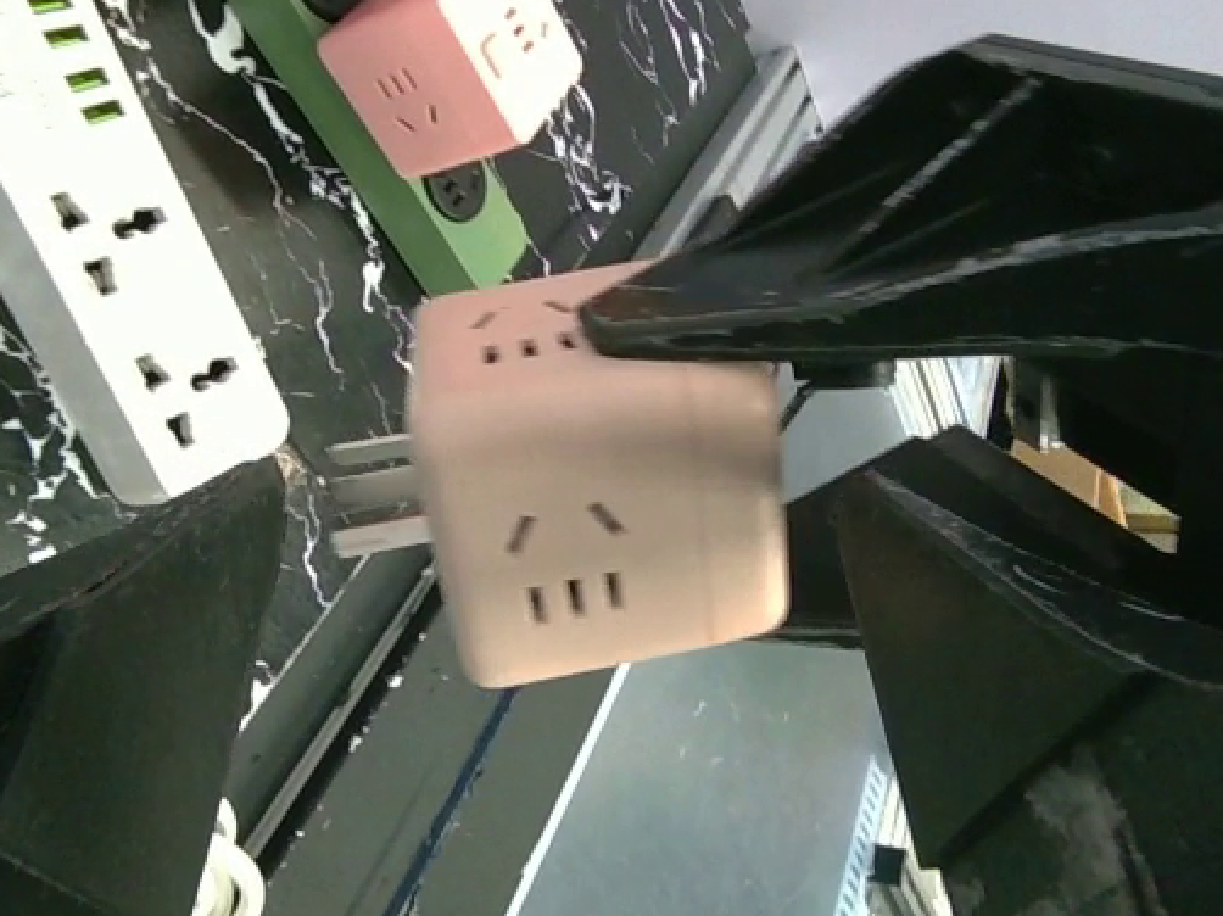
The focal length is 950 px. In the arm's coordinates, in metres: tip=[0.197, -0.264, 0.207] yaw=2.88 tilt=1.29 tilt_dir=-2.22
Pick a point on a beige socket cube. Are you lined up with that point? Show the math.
Beige socket cube: pixel (602, 500)
Going straight down, the gripper lands at: (563, 480)
Error right in the picture ~ 0.003 m
Error up in the picture ~ -0.003 m
Picture right, in the arm's axes = (cos(yaw), sin(yaw)) = (cos(2.88), sin(2.88)) = (-0.966, 0.259)
Picture up, in the arm's axes = (-sin(yaw), cos(yaw)) = (-0.259, -0.966)
Move = error right * picture right + error up * picture up = 0.003 * (-0.966, 0.259) + (-0.003) * (-0.259, -0.966) = (-0.002, 0.004) m
Target = tip + move = (0.197, -0.264) + (-0.002, 0.004) = (0.195, -0.260) m
Distance to move = sqrt((-0.002)**2 + 0.004**2) = 0.004 m
Lined up (within 0.02 m)? 0.004 < 0.02, so yes
